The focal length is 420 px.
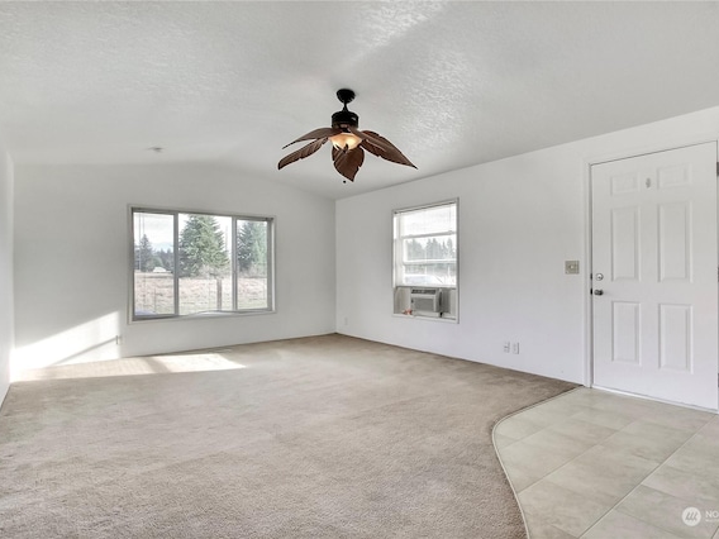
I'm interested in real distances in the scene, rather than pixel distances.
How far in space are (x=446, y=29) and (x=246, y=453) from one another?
9.15ft

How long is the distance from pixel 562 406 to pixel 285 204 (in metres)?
4.91

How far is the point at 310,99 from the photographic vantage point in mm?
3470

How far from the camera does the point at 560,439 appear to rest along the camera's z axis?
8.97 feet

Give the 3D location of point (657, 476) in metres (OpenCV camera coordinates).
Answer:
(1.61, 1.12, 2.22)

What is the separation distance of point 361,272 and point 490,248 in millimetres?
2481

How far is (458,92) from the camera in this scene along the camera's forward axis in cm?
320

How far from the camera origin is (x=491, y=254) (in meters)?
4.78

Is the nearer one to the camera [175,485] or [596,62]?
[175,485]

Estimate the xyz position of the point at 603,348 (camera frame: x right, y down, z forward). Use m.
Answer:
(2.25, 0.73, 3.81)

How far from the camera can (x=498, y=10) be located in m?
2.20

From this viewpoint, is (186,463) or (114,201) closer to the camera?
(186,463)

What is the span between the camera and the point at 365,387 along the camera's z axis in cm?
400

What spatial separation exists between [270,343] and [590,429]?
4.59m

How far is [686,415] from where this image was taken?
3102mm

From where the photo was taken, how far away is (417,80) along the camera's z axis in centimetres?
303

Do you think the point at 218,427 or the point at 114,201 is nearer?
the point at 218,427

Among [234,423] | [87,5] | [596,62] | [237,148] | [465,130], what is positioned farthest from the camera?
[237,148]

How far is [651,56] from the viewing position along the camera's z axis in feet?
8.30

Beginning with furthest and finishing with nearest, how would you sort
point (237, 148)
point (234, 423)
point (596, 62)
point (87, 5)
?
1. point (237, 148)
2. point (234, 423)
3. point (596, 62)
4. point (87, 5)

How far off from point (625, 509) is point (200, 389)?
11.4 ft

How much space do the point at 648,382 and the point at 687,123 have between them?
215cm

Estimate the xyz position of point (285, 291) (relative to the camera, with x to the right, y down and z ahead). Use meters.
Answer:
(-1.18, 0.36, 6.77)
